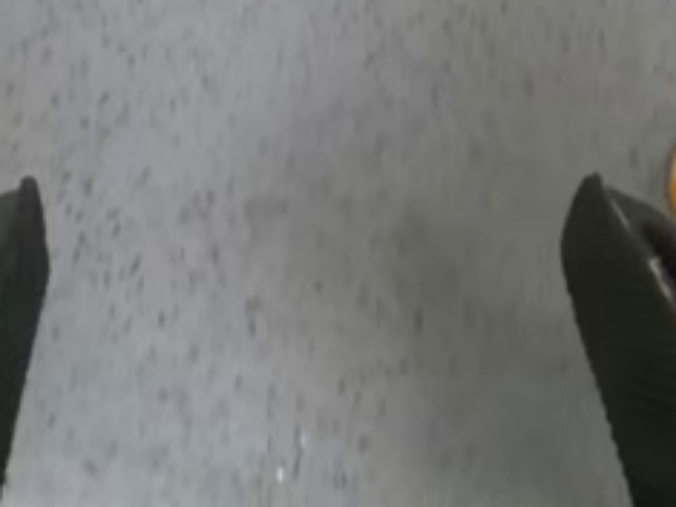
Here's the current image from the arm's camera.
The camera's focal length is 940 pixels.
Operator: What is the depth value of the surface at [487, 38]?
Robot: 34.7 centimetres
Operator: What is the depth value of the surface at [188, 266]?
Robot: 32.3 centimetres
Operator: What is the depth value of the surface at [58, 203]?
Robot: 32.2 centimetres
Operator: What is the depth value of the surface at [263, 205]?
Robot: 32.9 centimetres
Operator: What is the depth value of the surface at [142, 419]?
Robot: 31.3 centimetres
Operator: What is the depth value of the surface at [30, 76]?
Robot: 32.8 centimetres
